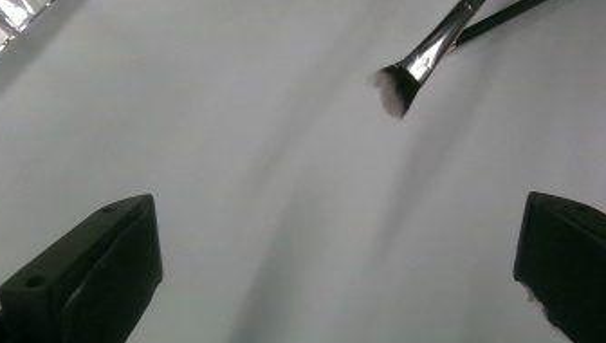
In three-dimensional space, how far apart are the spot at (477,333) and the spot at (495,8)? No need to be exact. Answer in a sentence. The distance from the spot at (477,333) to the spot at (495,8) is 8 inches.
In three-dimensional space, how far apart are the spot at (312,71) and the spot at (459,278)? No need to be exact. Answer in a sentence. The distance from the spot at (312,71) to the spot at (459,278) is 5 inches.
In three-dimensional space, how far apart are the spot at (502,275) and the spot at (219,204)? No need to be exact. Answer in a sentence. The distance from the spot at (502,275) to the spot at (219,204) is 5 inches.
Tell me how far into the scene the spot at (294,112) sits, measured from the camera. No need to be exact. Tell me briefly. The depth of the spot at (294,112) is 8 inches.
Estimate depth: the spot at (459,278). No need to be exact. Answer in a sentence. The distance between the camera and the spot at (459,278) comes out to 7 inches.
The spot at (495,8) vs the spot at (219,204), which is nearer the lens? Answer in a sentence. Between the spot at (495,8) and the spot at (219,204), the lens is nearest to the spot at (219,204).
How far does the spot at (312,71) lie from the point of view of this shot? No need to be exact. Answer in a sentence. The spot at (312,71) lies at roughly 8 inches from the camera.
depth from camera for the spot at (502,275)
No need to be exact. Answer in a sentence. The camera sees the spot at (502,275) at a depth of 7 inches.
